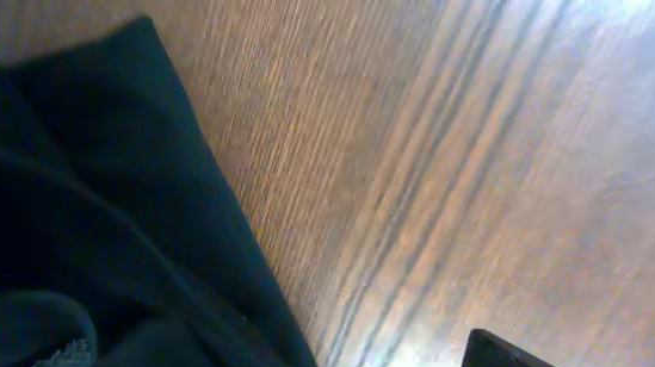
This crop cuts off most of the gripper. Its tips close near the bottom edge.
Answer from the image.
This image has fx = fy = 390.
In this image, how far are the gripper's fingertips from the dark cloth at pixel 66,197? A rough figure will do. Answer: Around 10 cm, I'd say.
